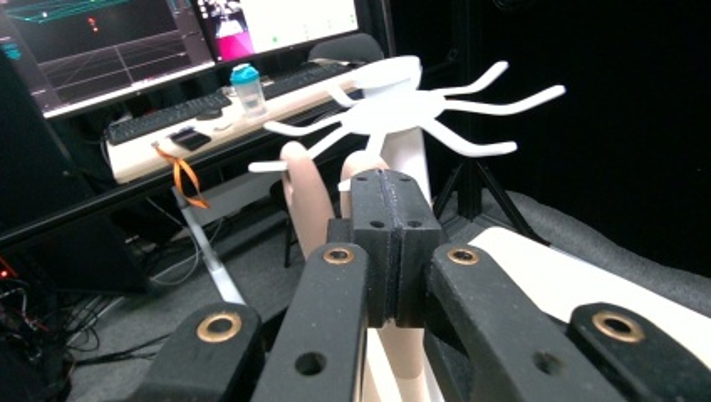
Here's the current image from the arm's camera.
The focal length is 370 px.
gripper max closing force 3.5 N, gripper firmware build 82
Estimate the camera's range to the keyboard at (170, 116). 1.33 m
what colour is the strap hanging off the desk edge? The strap is orange.
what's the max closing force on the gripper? The gripper's max closing force is 3.5 N.
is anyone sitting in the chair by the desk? No, nobody's there
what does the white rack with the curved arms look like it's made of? Probably plastic
Check whether the distance from the camera to the surface at (77, 290) is below 3 m. Yep
Compare the depth of the surface at (633, 185) and the surface at (351, 59). Which is farther? The surface at (351, 59)
